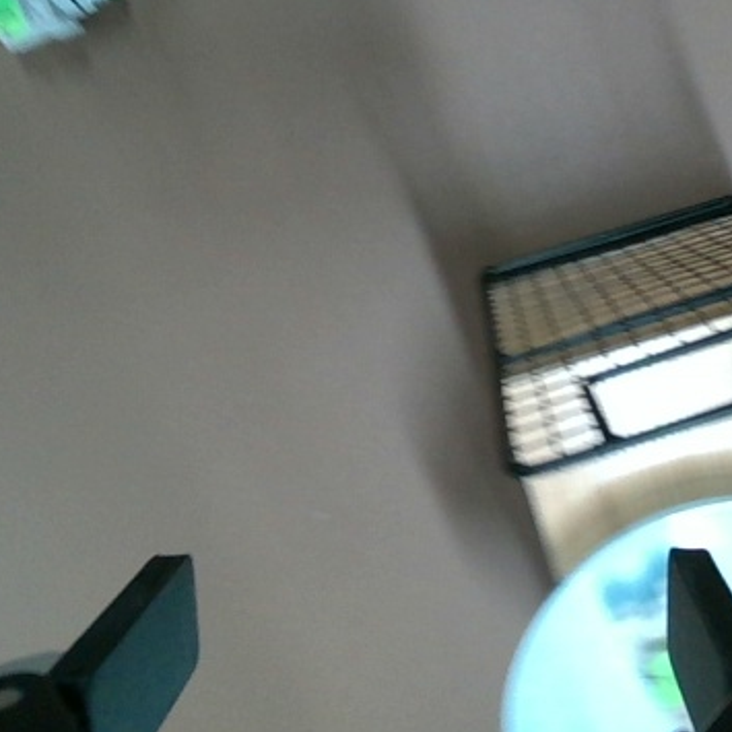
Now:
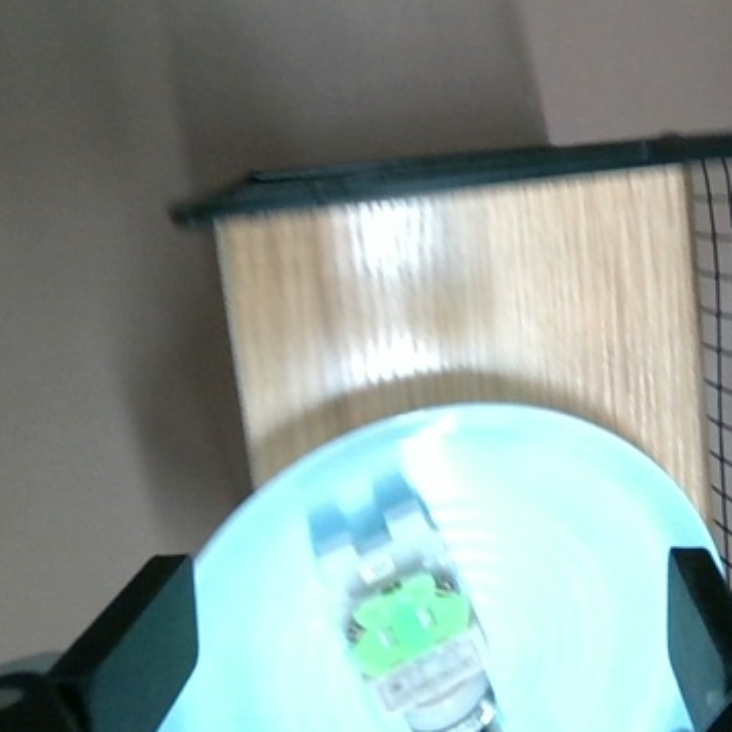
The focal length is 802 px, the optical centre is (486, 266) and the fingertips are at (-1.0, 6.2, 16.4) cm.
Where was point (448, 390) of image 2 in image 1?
[693, 480]
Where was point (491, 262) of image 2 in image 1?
[714, 378]
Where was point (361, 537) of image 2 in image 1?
[645, 601]
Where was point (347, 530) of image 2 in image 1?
[632, 599]
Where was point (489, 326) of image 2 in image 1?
[719, 427]
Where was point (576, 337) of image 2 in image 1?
out of view
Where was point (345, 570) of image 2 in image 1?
[635, 630]
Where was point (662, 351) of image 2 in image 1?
out of view
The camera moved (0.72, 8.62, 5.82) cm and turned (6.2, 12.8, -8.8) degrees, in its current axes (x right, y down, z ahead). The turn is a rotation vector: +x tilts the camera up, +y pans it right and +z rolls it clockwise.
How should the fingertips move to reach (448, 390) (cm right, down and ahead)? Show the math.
In image 1: (693, 480)
Lens distortion: small
With the camera's turn undone = (693, 480) rotated by (-6.2, -12.8, 8.8) degrees = (472, 585)
Parallax in y = 585 − 390 = 195 px
Pixels from centre = 585 − 266 = 319 px
Depth = (focal length × move down − pixels from centre × move ahead) / parallax = (802 × 8.62 − 319 × 5.82) / 195 = (6913.24 − 1856.58) / 195 = 5056.66 / 195 = 25.9 cm
Right of the camera = (x − centre x) × depth / focal length = (448 − 486) × 25.9 / 802 = -1.2 cm
Down from the camera = (y − centre y) × depth / focal length = (390 − 266) × 25.9 / 802 = 4.0 cm
Offset = (right, down, depth) − fingertips = (-1.2, 4.0, 25.9) − (-1.0, 6.2, 16.4) = (-0.2, -2.2, 9.5) cm
Between the fingers? no
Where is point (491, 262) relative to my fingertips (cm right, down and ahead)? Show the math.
In image 1: (714, 378)
Lens distortion: small
With the camera's turn undone = (714, 378) rotated by (-6.2, -12.8, 8.8) degrees = (507, 483)
Parallax in y = 483 − 262 = 221 px
Pixels from centre = 483 − 266 = 217 px
Depth = (focal length × move down − pixels from centre × move ahead) / parallax = (802 × 8.62 − 217 × 5.82) / 221 = (6913.24 − 1262.94) / 221 = 5650.3 / 221 = 25.6 cm
Right of the camera = (x − centre x) × depth / focal length = (491 − 486) × 25.6 / 802 = 0.2 cm
Down from the camera = (y − centre y) × depth / focal length = (262 − 266) × 25.6 / 802 = -0.1 cm
Offset = (right, down, depth) − fingertips = (0.2, -0.1, 25.6) − (-1.0, 6.2, 16.4) = (1.2, -6.3, 9.2) cm
Between the fingers? no
